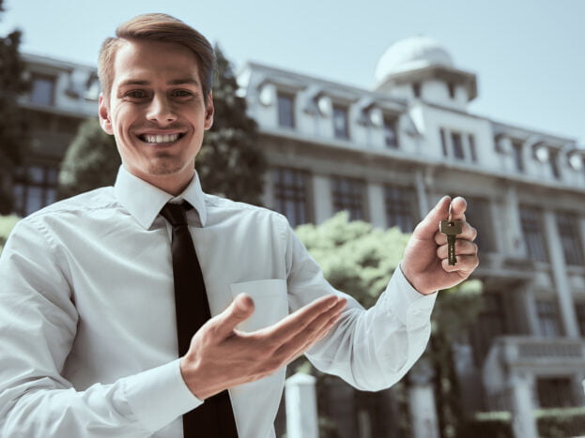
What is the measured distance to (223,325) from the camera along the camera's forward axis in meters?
1.12

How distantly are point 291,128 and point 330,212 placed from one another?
3227 mm

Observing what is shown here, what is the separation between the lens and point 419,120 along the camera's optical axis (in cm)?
2411

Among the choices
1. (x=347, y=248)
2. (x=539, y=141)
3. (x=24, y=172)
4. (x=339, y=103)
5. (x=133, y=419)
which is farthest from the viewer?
(x=539, y=141)

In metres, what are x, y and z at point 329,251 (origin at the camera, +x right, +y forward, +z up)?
(0.85, 13.90, -0.76)

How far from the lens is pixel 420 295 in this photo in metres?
1.60

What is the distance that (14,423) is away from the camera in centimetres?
123

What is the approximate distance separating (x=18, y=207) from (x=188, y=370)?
16.9 metres

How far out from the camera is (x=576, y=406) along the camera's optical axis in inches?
794

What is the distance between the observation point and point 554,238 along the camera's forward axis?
25087 millimetres

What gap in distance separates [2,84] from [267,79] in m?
8.93

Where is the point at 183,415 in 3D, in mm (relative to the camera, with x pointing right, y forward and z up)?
(-252, 1418, -457)

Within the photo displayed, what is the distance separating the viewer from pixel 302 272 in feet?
6.18

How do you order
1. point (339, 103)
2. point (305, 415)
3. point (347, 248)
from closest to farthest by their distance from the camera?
point (305, 415)
point (347, 248)
point (339, 103)

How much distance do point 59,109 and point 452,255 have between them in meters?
17.9

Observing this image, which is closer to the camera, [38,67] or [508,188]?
[38,67]

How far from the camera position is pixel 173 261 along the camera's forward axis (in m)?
1.58

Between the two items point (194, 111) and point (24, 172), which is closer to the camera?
point (194, 111)

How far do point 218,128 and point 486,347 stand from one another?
1290cm

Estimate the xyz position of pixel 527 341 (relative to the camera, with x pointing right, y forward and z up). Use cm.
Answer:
(806, 2038, -422)

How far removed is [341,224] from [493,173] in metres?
11.8

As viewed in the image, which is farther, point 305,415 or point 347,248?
point 347,248

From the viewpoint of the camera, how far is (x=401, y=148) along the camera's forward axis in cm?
2317
